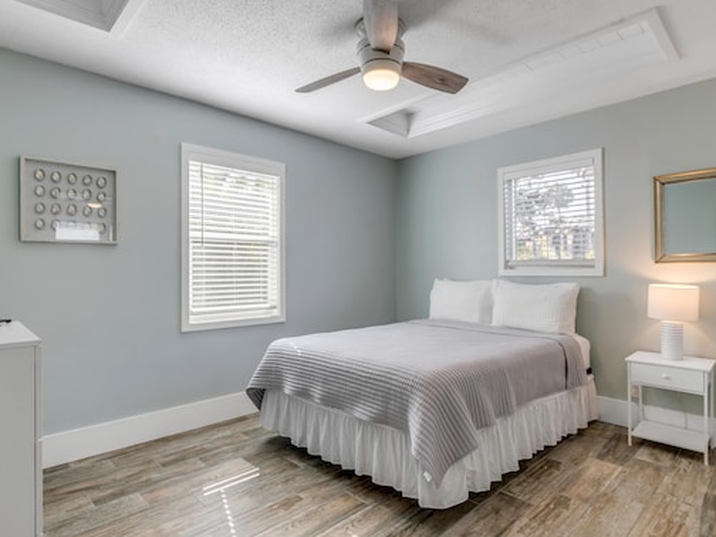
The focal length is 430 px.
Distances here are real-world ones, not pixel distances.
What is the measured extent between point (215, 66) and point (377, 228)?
253cm

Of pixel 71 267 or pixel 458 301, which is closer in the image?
pixel 71 267

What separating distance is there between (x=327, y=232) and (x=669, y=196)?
296 cm

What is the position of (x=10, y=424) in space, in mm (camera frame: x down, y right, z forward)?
(510, -1133, 1449)

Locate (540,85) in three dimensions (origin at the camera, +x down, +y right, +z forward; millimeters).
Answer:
(-1405, 1411, 3276)

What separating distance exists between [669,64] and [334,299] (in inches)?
131

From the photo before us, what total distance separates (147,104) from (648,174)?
12.5 ft

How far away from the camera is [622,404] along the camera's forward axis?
3.30 meters

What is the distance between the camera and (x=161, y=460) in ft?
9.43

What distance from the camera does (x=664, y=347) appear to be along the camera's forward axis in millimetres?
2907

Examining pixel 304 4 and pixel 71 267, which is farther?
pixel 71 267

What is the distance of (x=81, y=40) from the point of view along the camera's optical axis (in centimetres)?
261

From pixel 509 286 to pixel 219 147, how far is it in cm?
276

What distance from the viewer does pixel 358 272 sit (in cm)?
476

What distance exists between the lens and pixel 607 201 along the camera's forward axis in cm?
344

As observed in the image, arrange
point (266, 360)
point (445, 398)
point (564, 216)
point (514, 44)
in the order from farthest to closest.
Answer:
point (564, 216)
point (266, 360)
point (514, 44)
point (445, 398)

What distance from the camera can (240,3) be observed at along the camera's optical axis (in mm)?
2233

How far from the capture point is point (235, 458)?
114 inches

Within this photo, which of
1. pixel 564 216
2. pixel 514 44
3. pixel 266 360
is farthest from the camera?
pixel 564 216

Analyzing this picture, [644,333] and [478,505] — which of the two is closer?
[478,505]

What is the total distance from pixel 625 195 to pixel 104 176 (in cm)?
389

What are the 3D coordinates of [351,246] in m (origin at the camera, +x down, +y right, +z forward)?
(-0.24, -0.06, 4.68)

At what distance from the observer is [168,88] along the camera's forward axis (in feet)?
10.7
